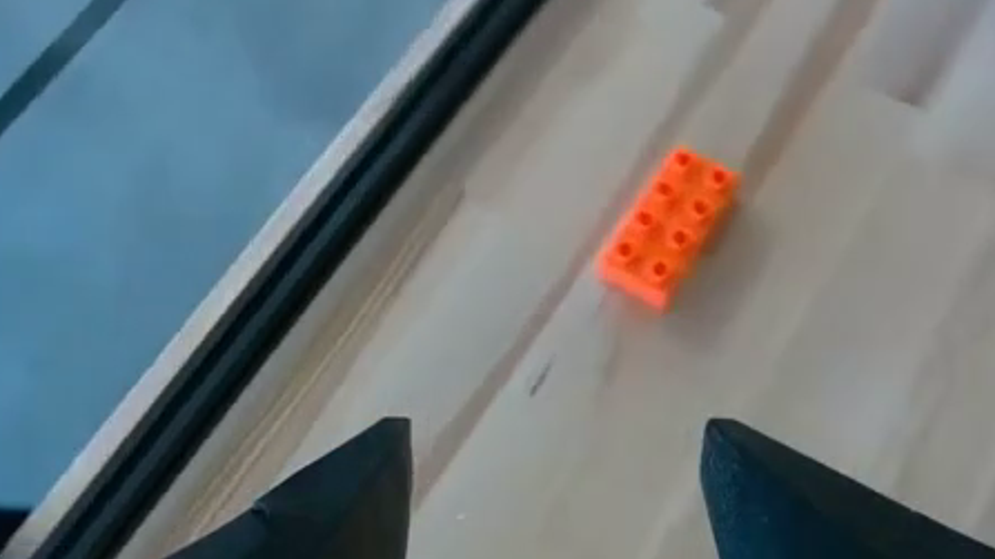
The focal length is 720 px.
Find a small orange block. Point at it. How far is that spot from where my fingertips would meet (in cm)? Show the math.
Where the fingertips would meet: at (572, 455), depth ≈ 11.0 cm
Small orange block: at (662, 234), depth ≈ 29.7 cm
Ahead = object depth - fingertip depth = 29.7 - 11.0 = 18.7 cm
Right of the fingertips ≈ 5.4 cm
Down from the fingertips ≈ -5.8 cm
Straight-line distance = √(ahead² + right² + down²) = √(18.7² + 5.4² + (-5.8)²) = 20.3 cm
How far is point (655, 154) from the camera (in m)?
0.330
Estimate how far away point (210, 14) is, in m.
1.525
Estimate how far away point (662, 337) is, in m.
0.303
